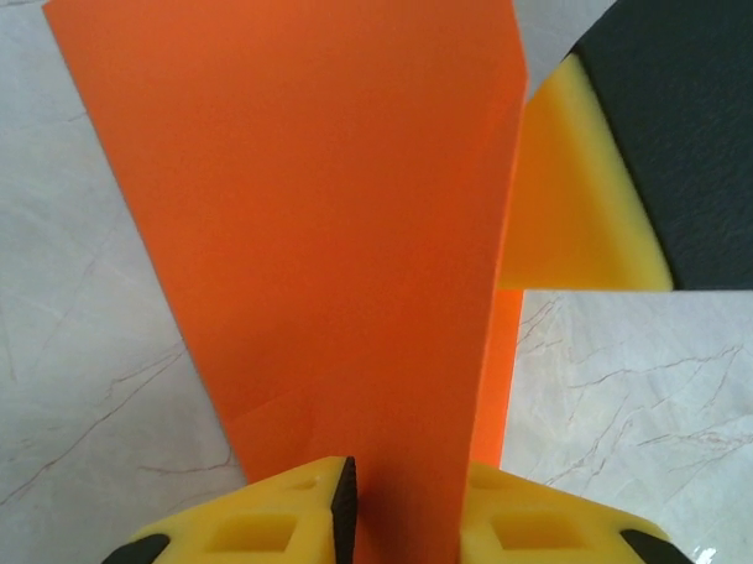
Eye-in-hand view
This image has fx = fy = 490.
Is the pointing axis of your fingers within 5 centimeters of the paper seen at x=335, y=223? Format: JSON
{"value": true}
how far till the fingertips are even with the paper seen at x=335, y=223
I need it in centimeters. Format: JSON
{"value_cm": 5.1}
